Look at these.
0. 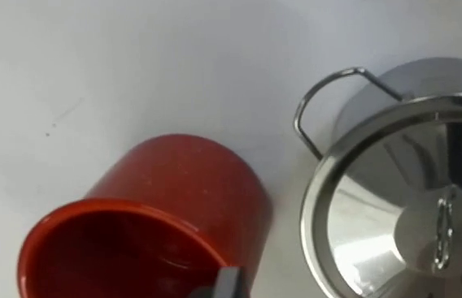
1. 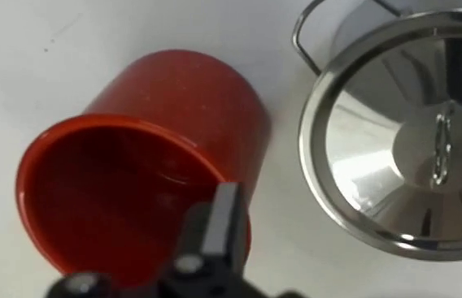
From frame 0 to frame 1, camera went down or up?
down

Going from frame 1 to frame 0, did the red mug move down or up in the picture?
down

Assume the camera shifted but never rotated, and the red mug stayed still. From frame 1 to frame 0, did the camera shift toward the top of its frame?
yes

